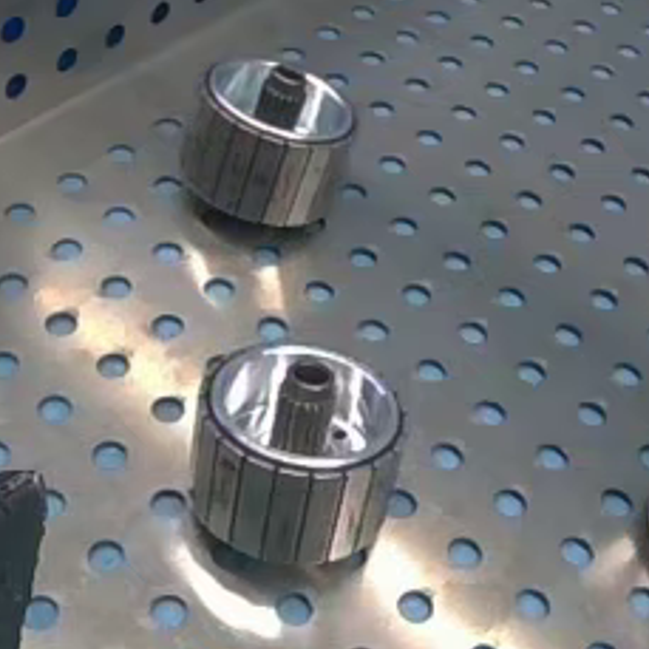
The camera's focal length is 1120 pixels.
The span of the metal roller located at (296,437) from edge to edge is 3.5 cm.
The camera sees the metal roller located at (296,437) at a depth of 19.7 cm.
